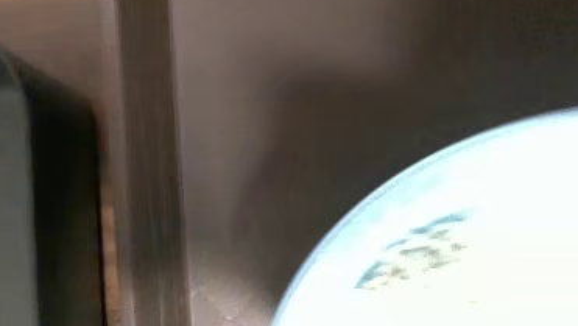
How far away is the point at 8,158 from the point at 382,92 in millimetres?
117

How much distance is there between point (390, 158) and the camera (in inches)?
5.40

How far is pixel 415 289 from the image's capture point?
121mm

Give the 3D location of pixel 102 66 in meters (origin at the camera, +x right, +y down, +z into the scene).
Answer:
(-0.057, -0.030, 0.149)

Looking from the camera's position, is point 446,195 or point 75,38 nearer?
point 446,195

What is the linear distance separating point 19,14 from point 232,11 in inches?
2.83

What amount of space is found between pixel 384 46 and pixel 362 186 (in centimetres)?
3.7

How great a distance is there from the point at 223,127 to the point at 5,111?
0.241 feet

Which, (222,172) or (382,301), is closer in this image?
(382,301)

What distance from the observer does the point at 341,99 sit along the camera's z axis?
0.457ft

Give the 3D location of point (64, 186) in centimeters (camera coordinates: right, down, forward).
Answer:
(-5.8, 0.6, 12.5)

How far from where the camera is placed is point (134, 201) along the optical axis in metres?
0.14

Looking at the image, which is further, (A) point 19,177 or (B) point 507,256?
(A) point 19,177

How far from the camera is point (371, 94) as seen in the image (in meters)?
0.14

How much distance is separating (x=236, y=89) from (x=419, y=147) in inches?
2.03

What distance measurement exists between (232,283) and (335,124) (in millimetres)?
53

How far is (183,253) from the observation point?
0.14 m

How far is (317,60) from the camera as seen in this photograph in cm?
14.1

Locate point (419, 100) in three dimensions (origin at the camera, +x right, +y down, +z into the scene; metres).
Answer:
(0.033, -0.016, 0.137)

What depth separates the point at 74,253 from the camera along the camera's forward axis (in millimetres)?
128

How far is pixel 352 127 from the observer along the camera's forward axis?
0.14 metres
